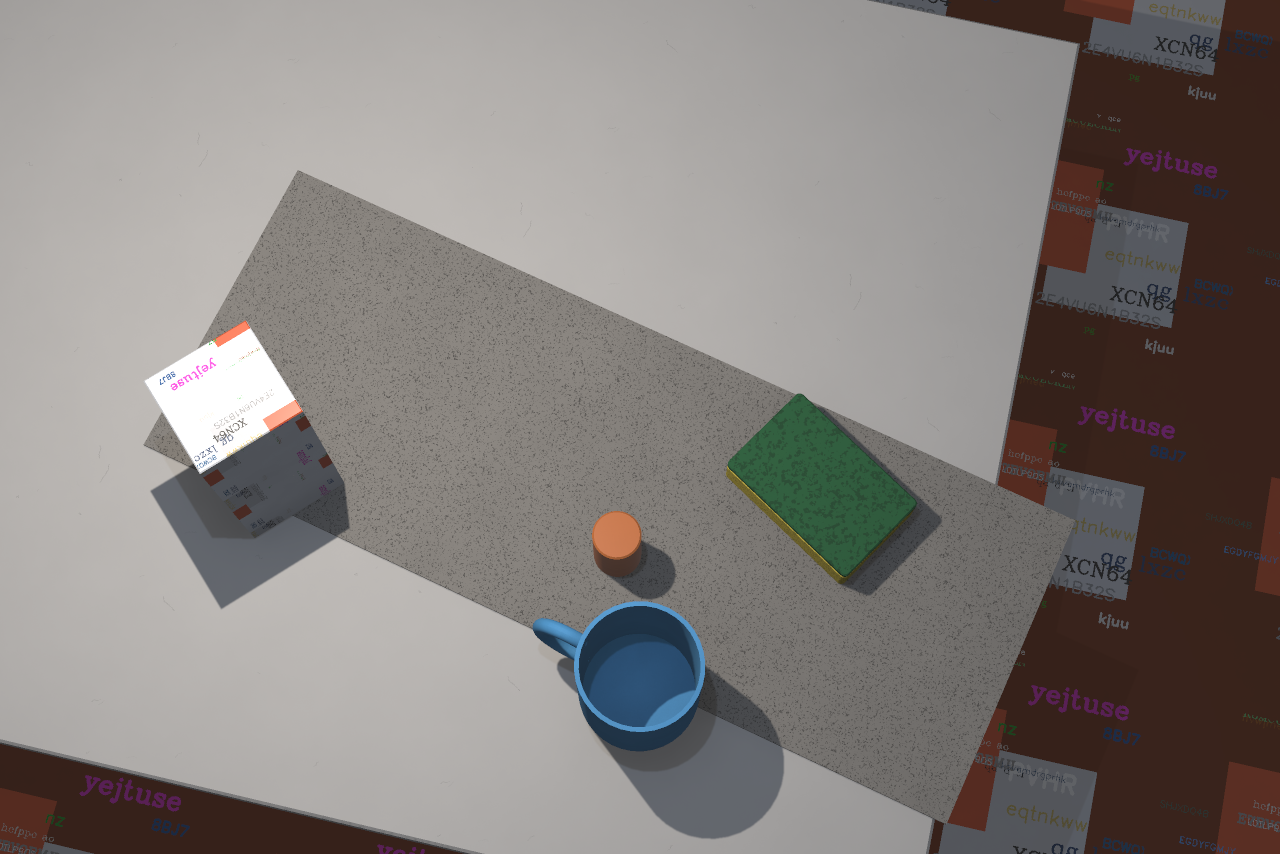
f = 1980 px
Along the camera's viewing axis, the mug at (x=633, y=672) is 135 cm out.
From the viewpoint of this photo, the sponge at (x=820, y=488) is 136 cm away.
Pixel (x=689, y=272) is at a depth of 144 cm.
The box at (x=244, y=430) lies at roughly 121 cm from the camera.
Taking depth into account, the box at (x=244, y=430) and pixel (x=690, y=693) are 36 cm apart.
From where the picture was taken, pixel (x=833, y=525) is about 135 cm away.
